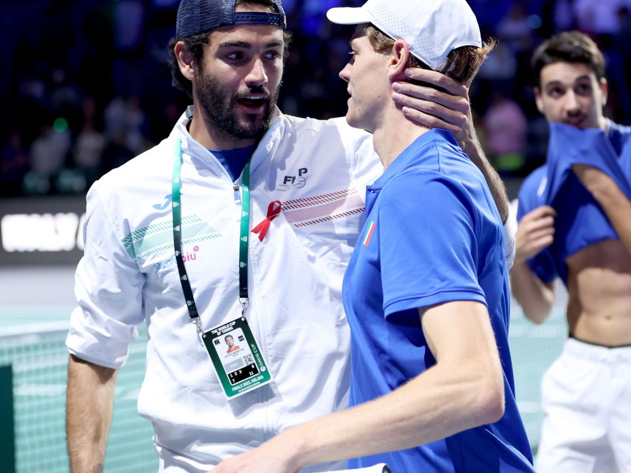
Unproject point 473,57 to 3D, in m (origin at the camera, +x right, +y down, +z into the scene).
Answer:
(0.34, -0.39, 4.36)

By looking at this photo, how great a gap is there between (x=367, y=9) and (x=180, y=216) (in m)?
1.49

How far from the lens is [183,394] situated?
554 cm

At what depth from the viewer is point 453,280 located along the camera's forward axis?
136 inches

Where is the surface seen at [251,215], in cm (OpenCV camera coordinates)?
(-18, -6, 568)

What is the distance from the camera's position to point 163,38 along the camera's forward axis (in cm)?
3415

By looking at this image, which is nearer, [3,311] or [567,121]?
[567,121]

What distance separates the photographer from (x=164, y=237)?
5.65 meters

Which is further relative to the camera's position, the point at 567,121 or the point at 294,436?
the point at 567,121

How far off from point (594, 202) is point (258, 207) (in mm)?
3028

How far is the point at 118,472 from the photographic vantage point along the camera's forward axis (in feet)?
36.1

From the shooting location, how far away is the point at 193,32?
5.92 metres

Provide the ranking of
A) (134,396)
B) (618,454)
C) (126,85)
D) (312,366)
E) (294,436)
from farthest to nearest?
(126,85) → (134,396) → (618,454) → (312,366) → (294,436)

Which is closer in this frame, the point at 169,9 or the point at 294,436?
the point at 294,436

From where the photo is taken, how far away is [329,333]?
553 centimetres

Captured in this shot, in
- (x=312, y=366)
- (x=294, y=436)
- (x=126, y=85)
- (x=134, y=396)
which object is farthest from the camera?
(x=126, y=85)

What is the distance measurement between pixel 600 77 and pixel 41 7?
2910 cm

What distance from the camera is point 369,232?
3.99 meters

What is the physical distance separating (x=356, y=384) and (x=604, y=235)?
14.3 ft

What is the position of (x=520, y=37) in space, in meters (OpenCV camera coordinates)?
(2.97, -2.88, 28.93)

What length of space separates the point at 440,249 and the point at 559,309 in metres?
15.5

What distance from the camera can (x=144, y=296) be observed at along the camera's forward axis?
5.88 metres

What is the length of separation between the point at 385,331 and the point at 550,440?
4590mm
